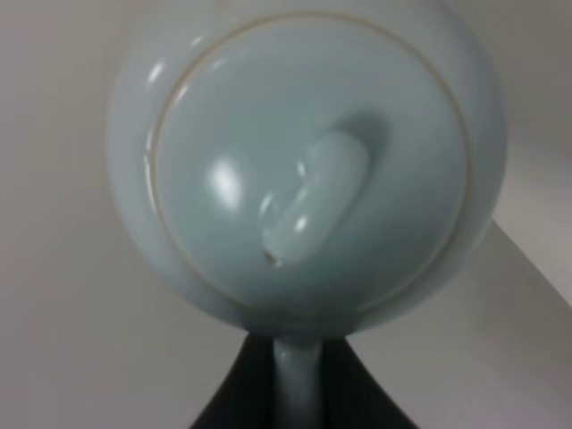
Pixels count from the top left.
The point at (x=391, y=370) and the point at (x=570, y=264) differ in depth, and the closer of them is the point at (x=570, y=264).
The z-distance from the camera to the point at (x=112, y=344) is 0.30 m.
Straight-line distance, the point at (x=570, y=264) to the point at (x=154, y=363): 0.21 m.
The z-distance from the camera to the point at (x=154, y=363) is 0.30 m.
